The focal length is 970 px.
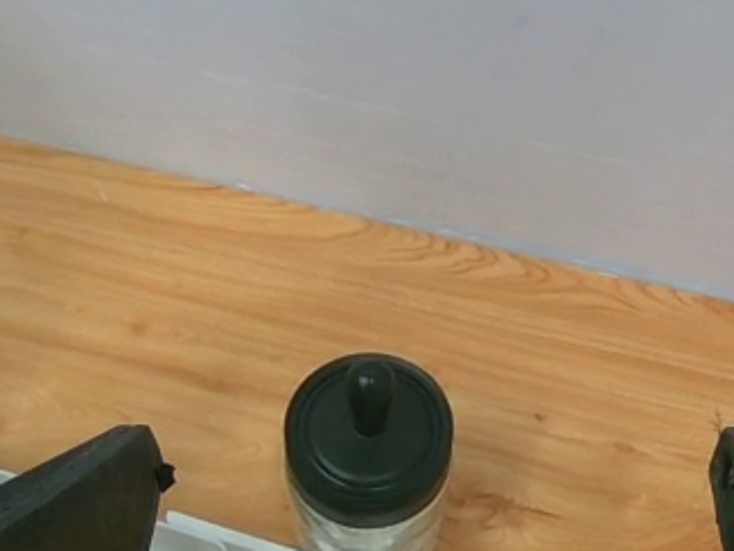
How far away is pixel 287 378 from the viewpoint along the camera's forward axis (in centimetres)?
48.7

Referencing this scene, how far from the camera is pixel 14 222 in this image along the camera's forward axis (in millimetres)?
540

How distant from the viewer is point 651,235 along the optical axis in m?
0.492

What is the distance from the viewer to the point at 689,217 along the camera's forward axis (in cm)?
47.3

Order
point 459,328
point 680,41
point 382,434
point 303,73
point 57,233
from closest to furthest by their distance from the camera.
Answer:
point 382,434, point 680,41, point 303,73, point 459,328, point 57,233

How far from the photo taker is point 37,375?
488 mm

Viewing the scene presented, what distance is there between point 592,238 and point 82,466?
0.409m

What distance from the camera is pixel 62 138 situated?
0.562 m

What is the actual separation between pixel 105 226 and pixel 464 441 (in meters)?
0.226

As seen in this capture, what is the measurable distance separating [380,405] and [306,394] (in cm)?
3.5

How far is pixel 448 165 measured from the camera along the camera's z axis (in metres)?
0.492

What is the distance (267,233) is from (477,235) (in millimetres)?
114

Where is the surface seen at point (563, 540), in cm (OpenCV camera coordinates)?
(9.2, 12.3, 43.9)

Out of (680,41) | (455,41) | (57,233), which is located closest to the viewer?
(680,41)

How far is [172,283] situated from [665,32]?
276 millimetres

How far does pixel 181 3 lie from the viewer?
1.492ft

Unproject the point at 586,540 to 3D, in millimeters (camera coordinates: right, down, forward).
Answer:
(102, 124, 439)

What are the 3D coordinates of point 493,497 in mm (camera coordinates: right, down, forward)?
(60, 105, 451)

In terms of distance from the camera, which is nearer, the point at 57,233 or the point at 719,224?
the point at 719,224

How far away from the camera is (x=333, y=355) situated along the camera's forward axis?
0.495m

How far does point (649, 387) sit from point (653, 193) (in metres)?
0.099

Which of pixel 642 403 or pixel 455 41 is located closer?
pixel 455 41

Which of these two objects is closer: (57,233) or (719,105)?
(719,105)
